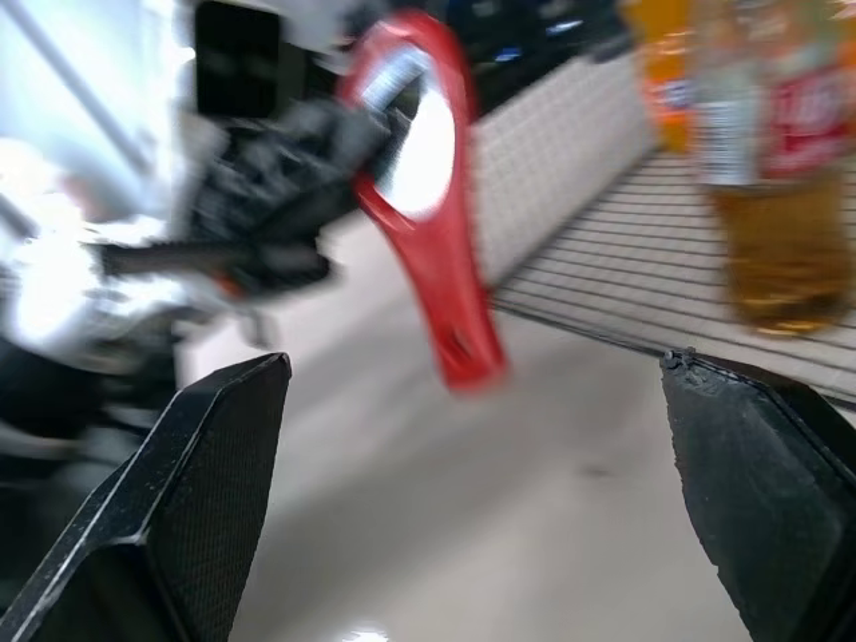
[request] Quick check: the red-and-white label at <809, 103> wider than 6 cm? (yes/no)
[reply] No
